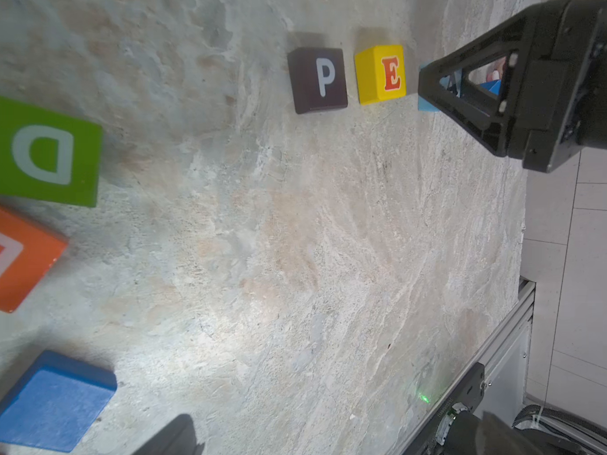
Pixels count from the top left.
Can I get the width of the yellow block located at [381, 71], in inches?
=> 1.3 inches
